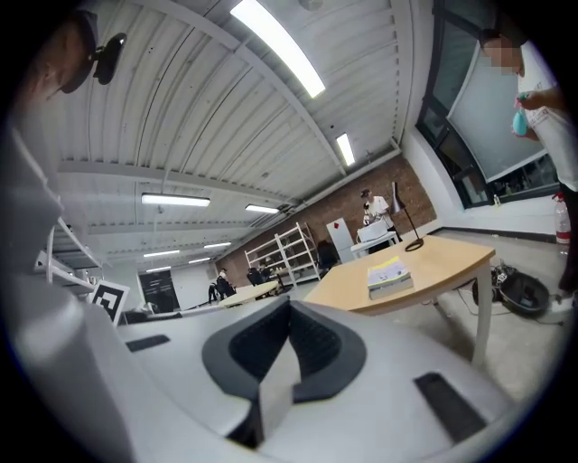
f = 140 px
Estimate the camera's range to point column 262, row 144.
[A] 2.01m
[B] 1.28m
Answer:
A
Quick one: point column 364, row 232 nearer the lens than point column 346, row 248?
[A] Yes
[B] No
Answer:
A
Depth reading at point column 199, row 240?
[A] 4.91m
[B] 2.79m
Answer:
A
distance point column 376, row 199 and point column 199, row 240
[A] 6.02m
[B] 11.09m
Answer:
A
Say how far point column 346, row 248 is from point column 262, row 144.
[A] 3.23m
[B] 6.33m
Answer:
A
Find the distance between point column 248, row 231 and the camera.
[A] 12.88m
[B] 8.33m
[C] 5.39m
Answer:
C
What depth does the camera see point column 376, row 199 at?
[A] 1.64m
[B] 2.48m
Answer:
B
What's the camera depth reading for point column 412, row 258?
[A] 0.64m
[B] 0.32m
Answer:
A
